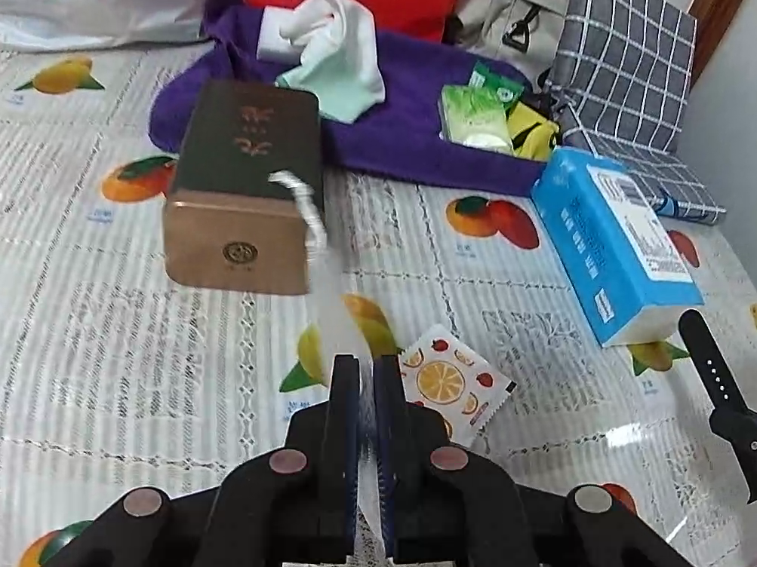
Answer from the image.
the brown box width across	0.07 m
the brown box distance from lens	0.22 m
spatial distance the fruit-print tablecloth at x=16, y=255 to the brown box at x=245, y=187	0.15 m
